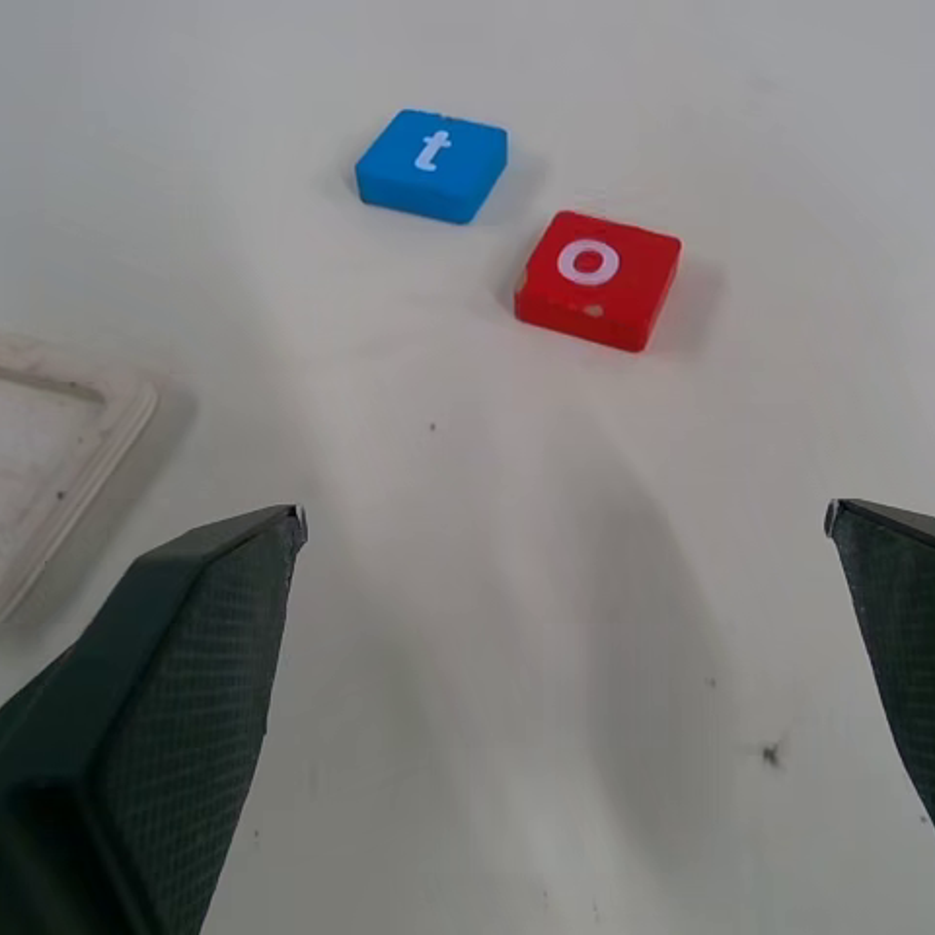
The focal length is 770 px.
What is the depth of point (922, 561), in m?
0.082
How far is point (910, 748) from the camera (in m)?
0.084
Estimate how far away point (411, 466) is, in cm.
15.7
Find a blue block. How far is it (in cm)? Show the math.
Position in the image: (433, 166)
Edge pixels: (369, 151), (495, 179)
Size in pixels = sqrt((495 - 369)**2 + (179 - 151)**2) = 129 px
Real size ~ 3.3 cm
Distance from the camera = focal length * real size / size in pixels = 770 * 3.3 / 129 = 19.7 cm
